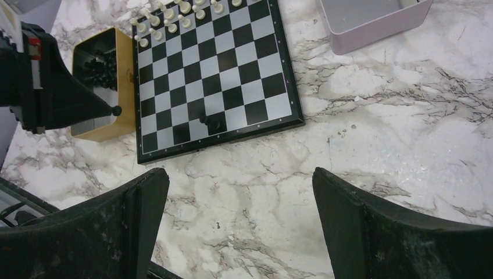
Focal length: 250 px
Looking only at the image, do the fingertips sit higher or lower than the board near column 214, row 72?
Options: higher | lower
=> lower
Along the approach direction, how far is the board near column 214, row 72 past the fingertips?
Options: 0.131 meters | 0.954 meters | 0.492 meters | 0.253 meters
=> 0.253 meters
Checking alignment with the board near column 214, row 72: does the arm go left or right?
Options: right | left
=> left
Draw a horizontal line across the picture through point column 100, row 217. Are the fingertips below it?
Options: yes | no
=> no
